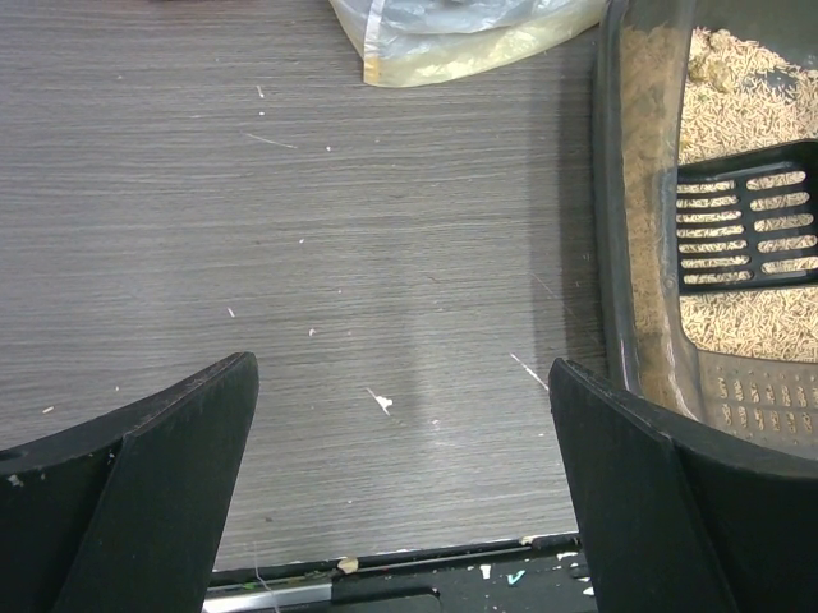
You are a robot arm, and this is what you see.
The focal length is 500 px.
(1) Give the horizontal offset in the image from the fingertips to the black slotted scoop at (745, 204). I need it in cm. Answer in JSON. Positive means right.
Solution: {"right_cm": 25.3}
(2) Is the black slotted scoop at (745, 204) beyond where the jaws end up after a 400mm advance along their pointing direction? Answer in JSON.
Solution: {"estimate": false}
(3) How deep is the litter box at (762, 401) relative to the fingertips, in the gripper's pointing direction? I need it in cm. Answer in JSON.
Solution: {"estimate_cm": 5.9}
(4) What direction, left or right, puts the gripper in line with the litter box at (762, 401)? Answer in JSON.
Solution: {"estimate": "right"}
